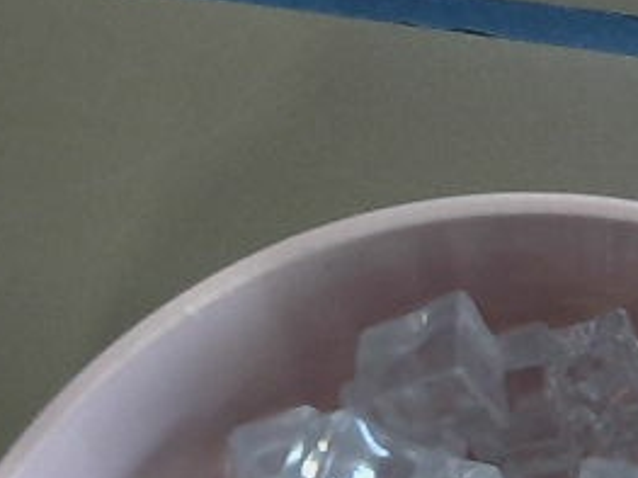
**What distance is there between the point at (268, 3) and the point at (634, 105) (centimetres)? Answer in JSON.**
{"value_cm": 9.4}

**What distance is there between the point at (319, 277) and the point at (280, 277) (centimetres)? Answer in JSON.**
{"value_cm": 0.9}

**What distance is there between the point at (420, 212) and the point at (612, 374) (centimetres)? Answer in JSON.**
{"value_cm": 6.7}

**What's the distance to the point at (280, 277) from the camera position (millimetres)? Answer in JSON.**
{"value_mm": 178}

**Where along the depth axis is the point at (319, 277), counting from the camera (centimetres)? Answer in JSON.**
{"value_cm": 18.4}

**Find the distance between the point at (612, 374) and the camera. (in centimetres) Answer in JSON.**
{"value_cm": 21.5}

